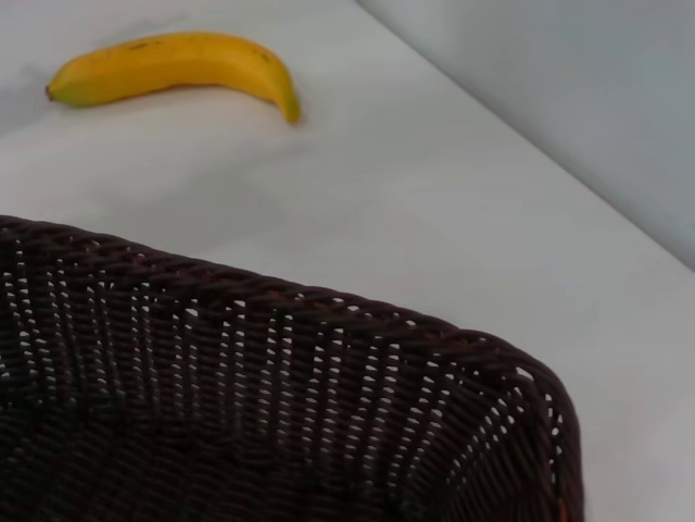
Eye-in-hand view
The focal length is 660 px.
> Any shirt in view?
No
> How far away does the basket @ (273, 358) sit from the point where this was shot? Tell me briefly.
29.1 cm.
